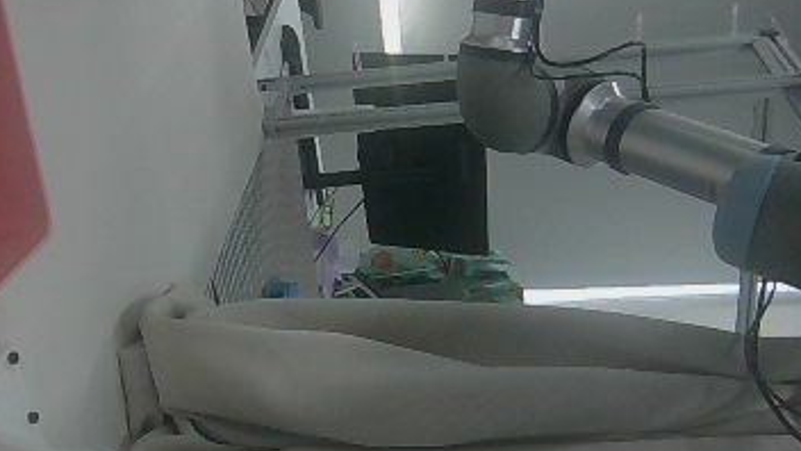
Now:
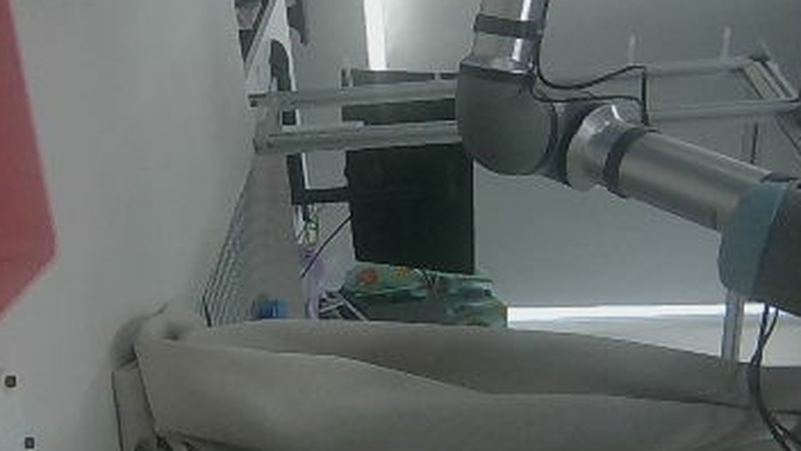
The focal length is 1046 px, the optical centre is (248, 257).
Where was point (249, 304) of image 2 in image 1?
[260, 286]
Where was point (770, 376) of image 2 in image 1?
[766, 347]
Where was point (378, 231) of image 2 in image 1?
[392, 213]
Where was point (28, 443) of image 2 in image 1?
[32, 417]
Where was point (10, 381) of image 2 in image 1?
[12, 358]
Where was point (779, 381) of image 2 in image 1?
[776, 351]
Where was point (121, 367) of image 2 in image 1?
[127, 347]
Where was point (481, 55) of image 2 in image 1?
[480, 35]
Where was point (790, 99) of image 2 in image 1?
[798, 73]
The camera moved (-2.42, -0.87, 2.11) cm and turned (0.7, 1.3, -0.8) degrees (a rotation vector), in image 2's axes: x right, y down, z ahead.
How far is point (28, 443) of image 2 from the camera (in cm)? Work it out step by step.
Same point in image 1: (32, 417)
Lens distortion: small
With the camera's turn undone = (32, 417) rotated by (-0.7, -1.3, 0.8) degrees = (4, 428)
Parallax in x = 4 - 28 = -24 px
Pixels from centre = 4 - 248 = -244 px
Depth = (focal length * move right - pixels from centre * move ahead) / parallax = (1046 * (-2.42) - (-244) * 2.11) / (-24) = (-2531.32 - (-514.84)) / (-24) = -2016.48 / (-24) = 84.0 cm
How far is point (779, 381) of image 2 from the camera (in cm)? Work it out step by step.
Same point in image 1: (776, 351)
Lens distortion: small
With the camera's turn undone = (776, 351) rotated by (-0.7, -1.3, 0.8) degrees = (746, 370)
Parallax in x = 746 - 779 = -33 px
Pixels from centre = 746 - 248 = 498 px
Depth = (focal length * move right - pixels from centre * move ahead) / parallax = (1046 * (-2.42) - 498 * 2.11) / (-33) = (-2531.32 - 1050.78) / (-33) = -3582.1 / (-33) = 108.5 cm
